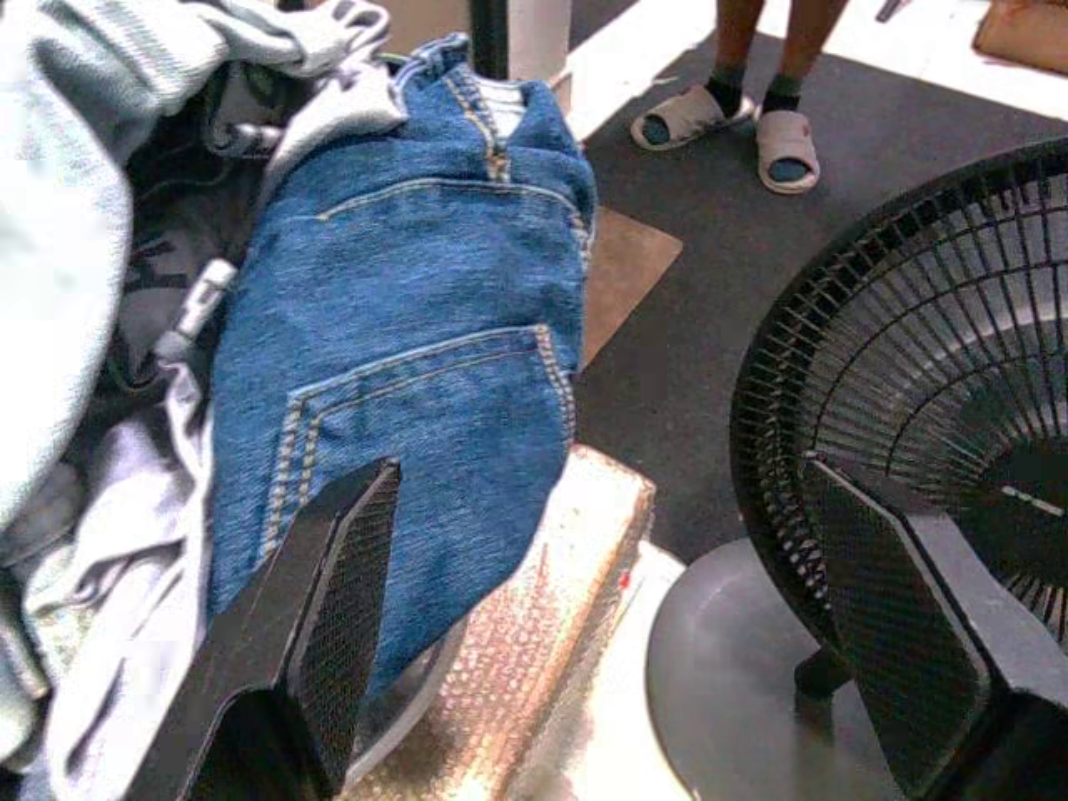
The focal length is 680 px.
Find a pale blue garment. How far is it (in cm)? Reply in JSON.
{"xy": [94, 70], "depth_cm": 16.2}
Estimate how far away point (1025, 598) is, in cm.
34.2
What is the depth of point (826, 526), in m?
0.105
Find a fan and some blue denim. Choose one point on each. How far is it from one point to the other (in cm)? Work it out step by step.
Fan: at (910, 357), depth ≈ 33.4 cm
Blue denim: at (406, 312), depth ≈ 19.7 cm
Difference across the image ≈ 22.3 cm
Depth difference = 33.4 - 19.7 = 13.7 cm
Straight-line distance = sqrt(difference across the image^2 + depth difference^2) = sqrt(22.3^2 + 13.7^2) = 26.2 cm
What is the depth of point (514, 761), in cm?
48.3
